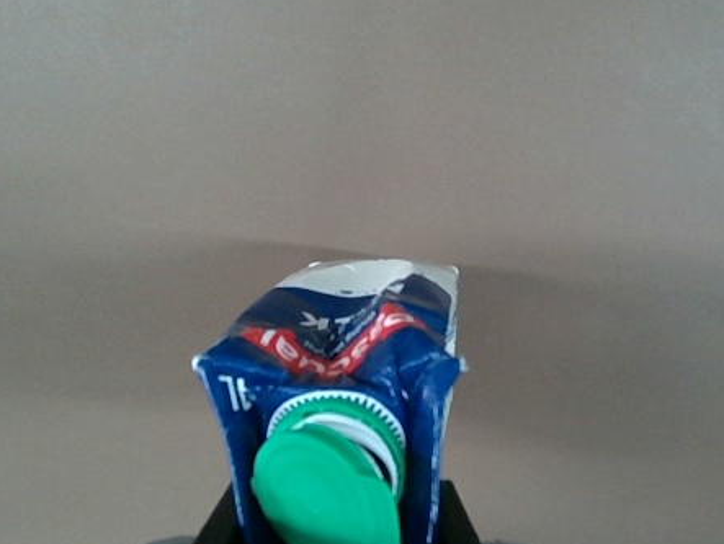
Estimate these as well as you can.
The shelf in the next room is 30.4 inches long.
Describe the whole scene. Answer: A crumpled drink carton with printed lettering sits at the bottom center of the view, with dark gripper parts on either side of it. Behind it is a plain, brownish-grey surface with soft shadows. Nothing else stands out in the scene.
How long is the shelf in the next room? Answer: 30.4 inches
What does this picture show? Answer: It shows a close view from above of a carton in front of a plain brownish surface.
Please tell me whether the spot at (582, 276) or the milk @ (342, 412) is farther from the camera. Answer: the spot at (582, 276)
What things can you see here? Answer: A blue, white and red carton with a green cap, and dark gripper parts at the bottom edge.
Has the spot at (139, 95) got more than 70 cm of space between it and the camera? Answer: no
